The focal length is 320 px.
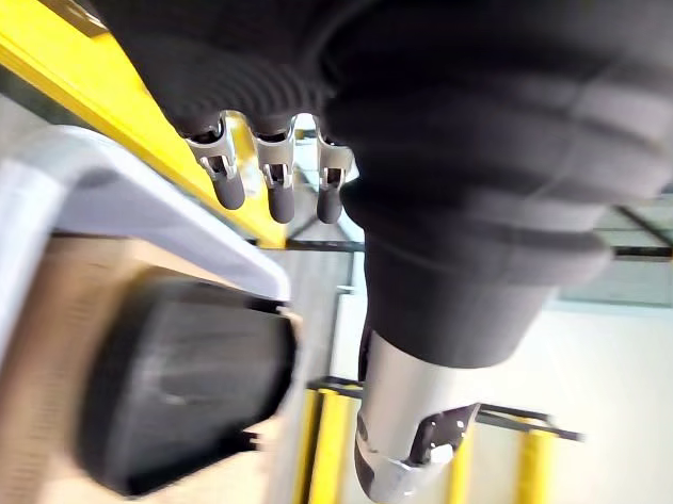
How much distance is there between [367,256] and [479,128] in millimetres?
38

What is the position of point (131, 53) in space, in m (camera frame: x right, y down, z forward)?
(-0.045, -0.043, 0.073)

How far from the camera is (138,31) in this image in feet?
0.213

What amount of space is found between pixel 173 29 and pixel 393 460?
0.125 meters

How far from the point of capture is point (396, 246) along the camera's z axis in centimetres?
6.5

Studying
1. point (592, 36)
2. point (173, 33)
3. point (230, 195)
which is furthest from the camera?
point (230, 195)

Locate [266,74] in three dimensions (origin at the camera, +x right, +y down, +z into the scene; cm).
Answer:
(-1.5, -3.8, 7.2)

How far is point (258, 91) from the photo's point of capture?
0.078 m

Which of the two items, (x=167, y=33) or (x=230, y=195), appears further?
(x=230, y=195)

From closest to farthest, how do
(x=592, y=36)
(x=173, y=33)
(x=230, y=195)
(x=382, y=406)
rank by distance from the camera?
(x=592, y=36) → (x=173, y=33) → (x=382, y=406) → (x=230, y=195)

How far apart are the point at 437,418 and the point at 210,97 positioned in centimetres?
10.4

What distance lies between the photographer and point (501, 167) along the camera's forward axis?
0.051 m

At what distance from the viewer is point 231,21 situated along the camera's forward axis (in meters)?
0.060

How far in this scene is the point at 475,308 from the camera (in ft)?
0.218

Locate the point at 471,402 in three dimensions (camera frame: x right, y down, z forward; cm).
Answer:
(3.8, 4.2, 8.8)

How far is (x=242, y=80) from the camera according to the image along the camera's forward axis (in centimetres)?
7.5

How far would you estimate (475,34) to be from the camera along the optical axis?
0.147 feet

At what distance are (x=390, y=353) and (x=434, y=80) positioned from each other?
0.205 ft

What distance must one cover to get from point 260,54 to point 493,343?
80mm

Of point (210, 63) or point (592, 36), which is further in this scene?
point (210, 63)

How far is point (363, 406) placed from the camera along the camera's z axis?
104mm

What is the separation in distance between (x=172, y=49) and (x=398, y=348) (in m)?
0.083
